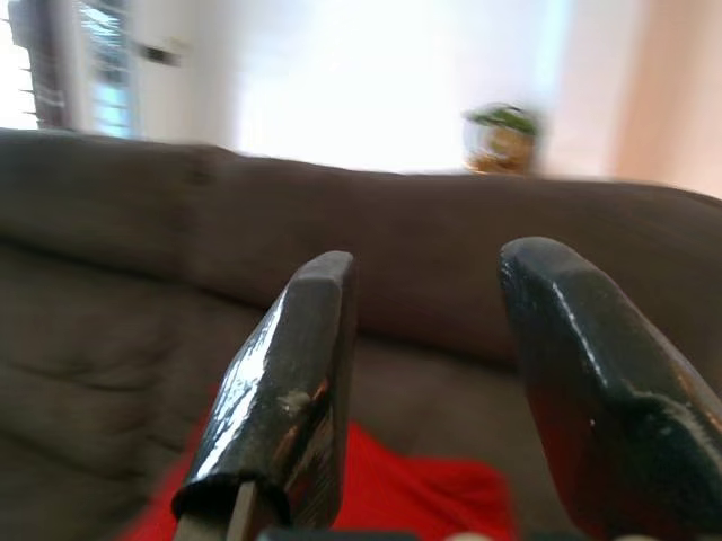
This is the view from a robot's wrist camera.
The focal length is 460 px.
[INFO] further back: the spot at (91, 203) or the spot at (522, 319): The spot at (91, 203).
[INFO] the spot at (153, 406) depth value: 68.5 centimetres.
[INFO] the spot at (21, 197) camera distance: 75.4 centimetres.
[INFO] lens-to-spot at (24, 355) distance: 74.2 centimetres.
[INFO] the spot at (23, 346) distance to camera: 74.4 centimetres.
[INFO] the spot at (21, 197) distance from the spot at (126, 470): 47.8 centimetres.
